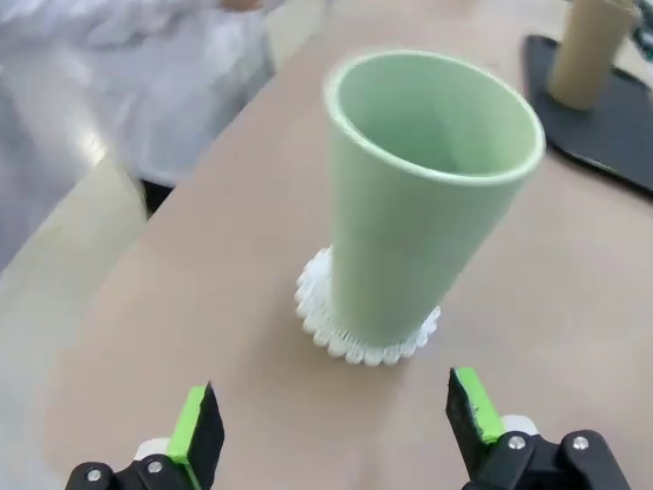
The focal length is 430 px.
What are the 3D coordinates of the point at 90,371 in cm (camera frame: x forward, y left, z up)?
(22.1, 14.1, -7.5)

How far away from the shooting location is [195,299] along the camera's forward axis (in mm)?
259

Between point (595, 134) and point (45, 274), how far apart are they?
156.7 cm

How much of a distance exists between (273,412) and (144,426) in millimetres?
73

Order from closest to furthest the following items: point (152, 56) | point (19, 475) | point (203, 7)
point (19, 475) → point (203, 7) → point (152, 56)

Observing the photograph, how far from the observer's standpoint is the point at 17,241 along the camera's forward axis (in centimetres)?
134.9

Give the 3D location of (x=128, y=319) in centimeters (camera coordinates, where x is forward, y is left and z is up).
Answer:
(24.4, 12.3, -4.6)

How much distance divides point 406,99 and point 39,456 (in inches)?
10.71

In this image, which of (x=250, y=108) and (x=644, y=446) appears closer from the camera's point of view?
(x=644, y=446)

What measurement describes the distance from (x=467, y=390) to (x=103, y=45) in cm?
55.3

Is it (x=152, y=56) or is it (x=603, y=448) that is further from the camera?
(x=152, y=56)

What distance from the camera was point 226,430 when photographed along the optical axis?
21.3cm

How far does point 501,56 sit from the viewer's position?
522 mm

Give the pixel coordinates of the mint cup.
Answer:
(423,200)

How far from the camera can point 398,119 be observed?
0.609 feet

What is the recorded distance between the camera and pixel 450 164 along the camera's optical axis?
19.2 cm

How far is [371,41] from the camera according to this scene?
49.7cm

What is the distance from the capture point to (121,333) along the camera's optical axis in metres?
0.238
